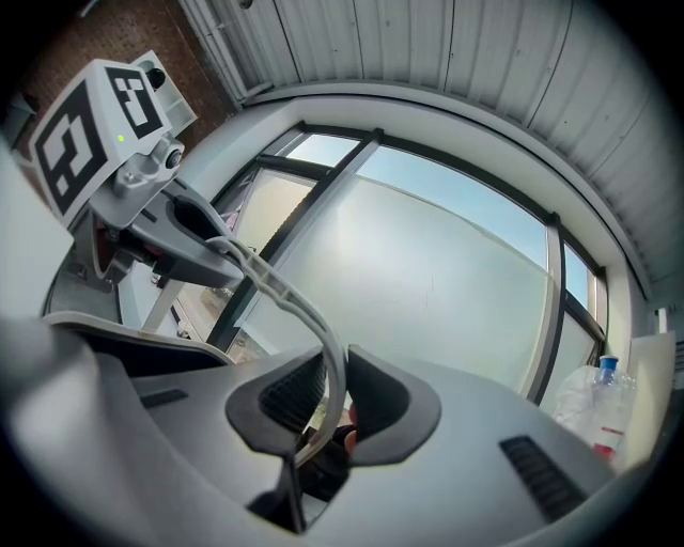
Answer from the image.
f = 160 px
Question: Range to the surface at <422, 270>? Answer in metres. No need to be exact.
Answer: 0.80 meters.

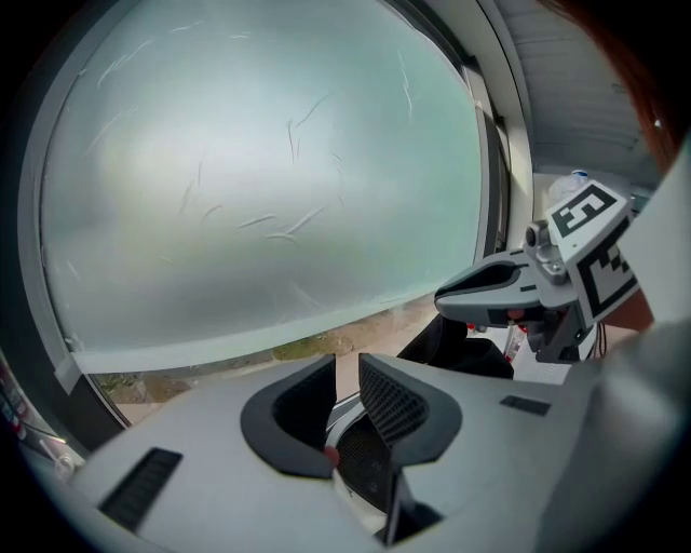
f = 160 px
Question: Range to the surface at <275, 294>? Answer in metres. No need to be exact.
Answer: 0.26 meters.

